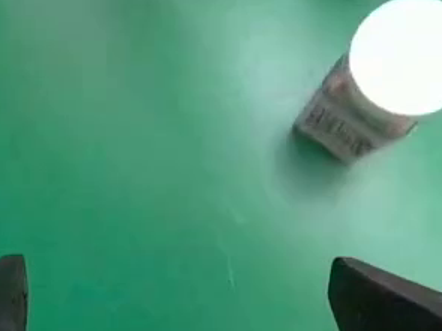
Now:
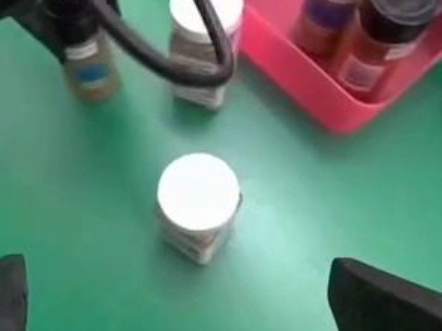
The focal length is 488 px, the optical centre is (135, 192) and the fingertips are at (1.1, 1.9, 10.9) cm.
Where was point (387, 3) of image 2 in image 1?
out of view
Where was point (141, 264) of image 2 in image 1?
[259, 160]
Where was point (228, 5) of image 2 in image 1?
out of view
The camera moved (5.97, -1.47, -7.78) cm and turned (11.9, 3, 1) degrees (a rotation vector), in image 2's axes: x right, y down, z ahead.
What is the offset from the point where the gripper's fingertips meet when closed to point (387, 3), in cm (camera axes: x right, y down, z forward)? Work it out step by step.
Match in image 1: out of view, so can't triangulate
Estimated depth ≈ 29.5 cm
Right of the camera ≈ 15.4 cm
Down from the camera ≈ -11.6 cm
Offset = (right, down, depth) − fingertips = (15.4, -11.6, 29.5) − (1.1, 1.9, 10.9) = (14.3, -13.5, 18.6) cm
Is that point where the fingertips would close? no
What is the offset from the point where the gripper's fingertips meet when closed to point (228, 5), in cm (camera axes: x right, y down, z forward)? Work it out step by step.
Match in image 1: out of view, so can't triangulate
Estimated depth ≈ 30.8 cm
Right of the camera = (x − centre x) × depth ÷ focal length = (228 − 135) × 30.8 ÷ 488 = 5.9 cm
Down from the camera = (y − centre y) × depth ÷ focal length = (5 − 192) × 30.8 ÷ 488 = -11.8 cm
Offset = (right, down, depth) − fingertips = (5.9, -11.8, 30.8) − (1.1, 1.9, 10.9) = (4.8, -13.7, 19.9) cm
Is that point where the fingertips would close? no
